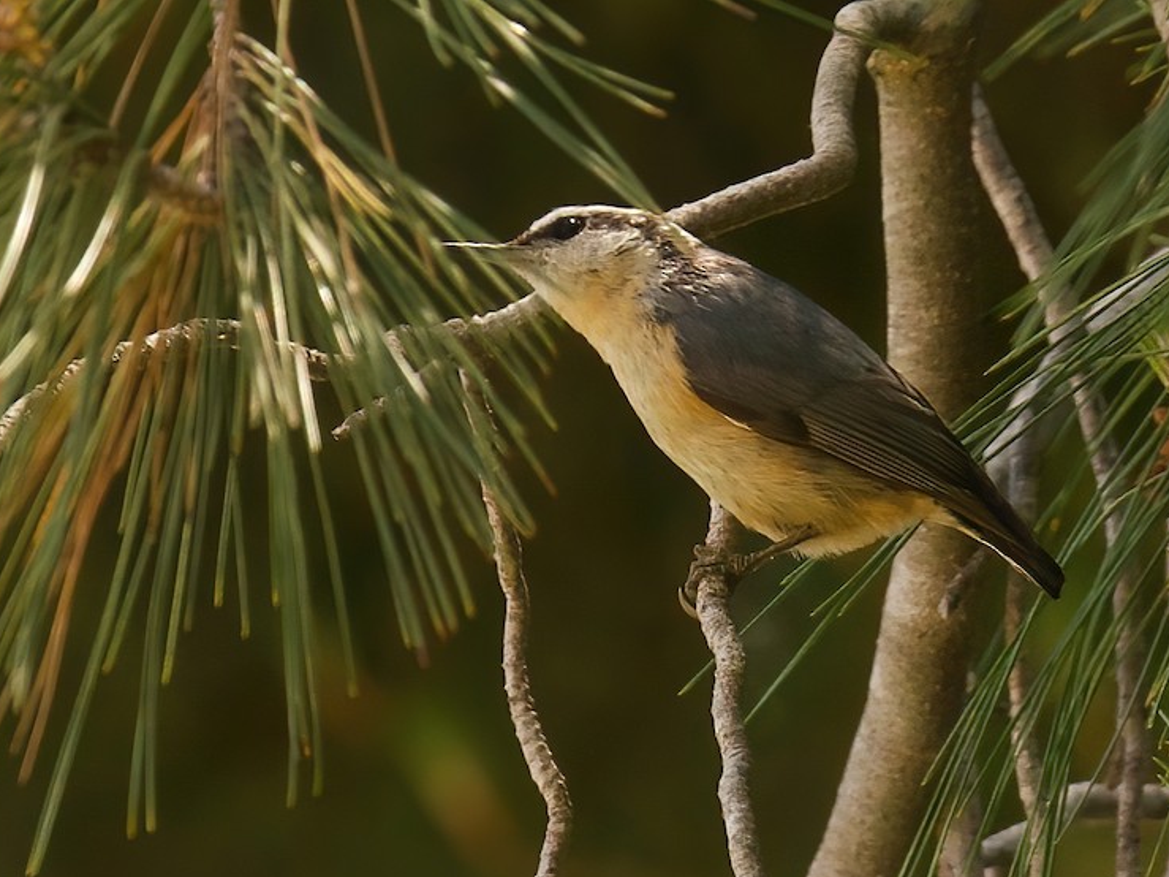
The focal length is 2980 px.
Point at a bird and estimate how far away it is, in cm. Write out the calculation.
Position in the image: (761, 391)
Opposite edges: (527, 227), (1057, 591)
Span in the image = √((1057 − 527)² + (591 − 227)²) = 643 px
Actual span ≈ 10.5 cm
Distance = focal length × actual span / span in the image = 2980 × 10.5 / 643 = 48.7 cm
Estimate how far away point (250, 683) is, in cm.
63.9
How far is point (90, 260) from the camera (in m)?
0.30
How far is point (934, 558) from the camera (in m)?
0.49
